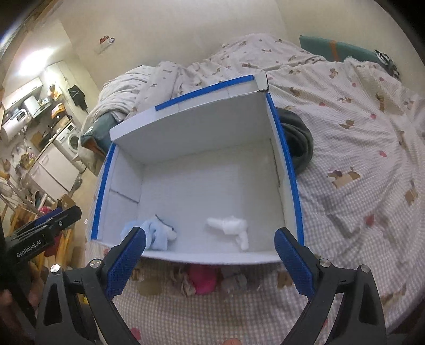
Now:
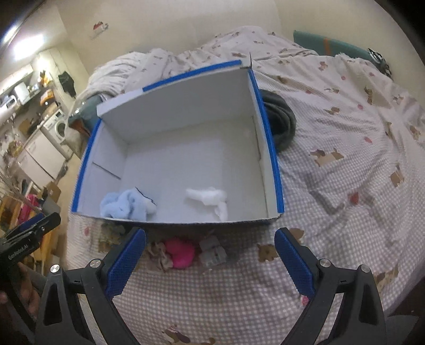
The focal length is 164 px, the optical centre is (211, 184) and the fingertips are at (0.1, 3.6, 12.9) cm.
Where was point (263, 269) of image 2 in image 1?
[282, 295]
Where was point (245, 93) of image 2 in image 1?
[263, 116]
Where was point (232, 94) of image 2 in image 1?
[250, 118]
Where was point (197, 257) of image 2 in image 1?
[219, 283]
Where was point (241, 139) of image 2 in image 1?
[260, 165]
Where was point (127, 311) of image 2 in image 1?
[150, 332]
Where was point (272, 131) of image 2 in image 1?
[291, 155]
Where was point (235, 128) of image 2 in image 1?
[253, 153]
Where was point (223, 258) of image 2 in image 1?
[244, 285]
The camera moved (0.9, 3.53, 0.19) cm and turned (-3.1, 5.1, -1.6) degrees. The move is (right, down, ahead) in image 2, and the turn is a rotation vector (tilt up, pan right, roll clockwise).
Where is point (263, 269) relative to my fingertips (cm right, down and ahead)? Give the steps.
Match in image 1: (282, 295)
Lens distortion: too large to triangulate
Depth ≈ 19.2 cm
Right of the camera ≈ 7.1 cm
Down from the camera ≈ 11.6 cm
From the fingertips = (right, down, depth) - fingertips = (7.1, 11.6, 19.2) - (0.1, 3.6, 12.9) = (7.0, 8.0, 6.3) cm
Would closing now pinch that exact spot? no
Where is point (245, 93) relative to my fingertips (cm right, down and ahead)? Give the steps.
Match in image 1: (263, 116)
Lens distortion: too large to triangulate
Depth ≈ 26.3 cm
Right of the camera ≈ 6.3 cm
Down from the camera ≈ -16.7 cm
From the fingertips = (right, down, depth) - fingertips = (6.3, -16.7, 26.3) - (0.1, 3.6, 12.9) = (6.2, -20.3, 13.4) cm
Would closing now pinch that exact spot? no
